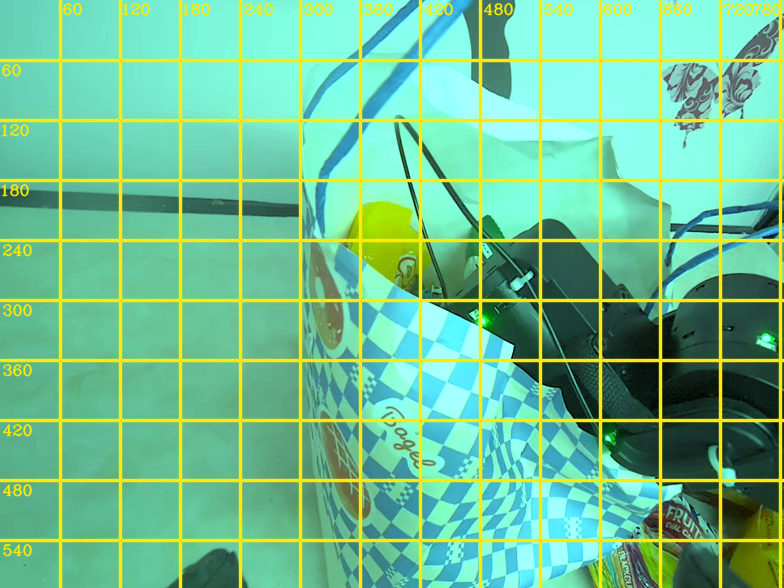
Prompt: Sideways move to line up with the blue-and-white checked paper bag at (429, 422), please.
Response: Left 0.6cm.

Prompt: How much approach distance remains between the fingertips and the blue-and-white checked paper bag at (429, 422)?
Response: About 5.3cm.

